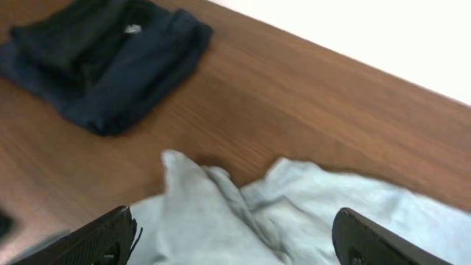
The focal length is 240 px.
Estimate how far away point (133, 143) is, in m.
0.327
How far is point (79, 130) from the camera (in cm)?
34.2
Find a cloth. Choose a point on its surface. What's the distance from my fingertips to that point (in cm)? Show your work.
Where the fingertips would meet: pixel (232, 219), depth ≈ 9.5 cm
Cloth: pixel (101, 58), depth ≈ 34.0 cm
Forward = object depth - fingertip depth = 34.0 - 9.5 = 24.5 cm
Right of the fingertips ≈ -18.8 cm
Down from the fingertips ≈ -14.0 cm
Total distance = √(forward² + right² + down²) = √(24.5² + (-18.8)² + (-14.0)²) = 33.9 cm
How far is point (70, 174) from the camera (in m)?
0.309
